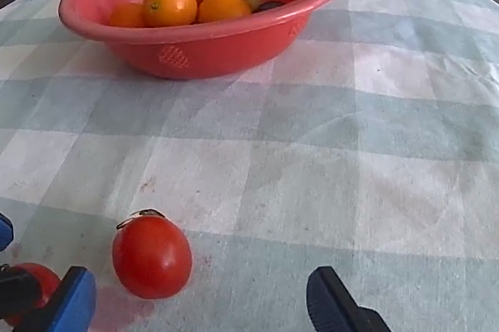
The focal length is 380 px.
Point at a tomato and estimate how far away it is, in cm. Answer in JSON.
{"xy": [151, 252], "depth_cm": 13.4}
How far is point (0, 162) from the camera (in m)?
0.22
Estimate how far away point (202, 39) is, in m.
0.17
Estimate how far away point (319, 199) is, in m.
0.17
